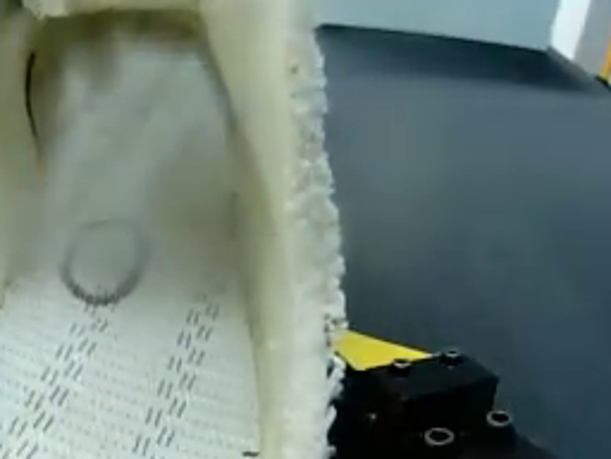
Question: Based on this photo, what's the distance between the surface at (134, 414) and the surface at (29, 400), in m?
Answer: Straight line: 0.02m.

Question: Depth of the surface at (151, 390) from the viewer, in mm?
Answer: I'd estimate 86mm.

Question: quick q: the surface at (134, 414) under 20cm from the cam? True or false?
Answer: True.

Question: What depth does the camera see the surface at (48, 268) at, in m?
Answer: It's roughly 0.10m from the lens.

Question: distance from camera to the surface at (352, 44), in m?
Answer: Approximately 0.32m.

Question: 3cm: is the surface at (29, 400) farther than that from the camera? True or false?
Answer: True.

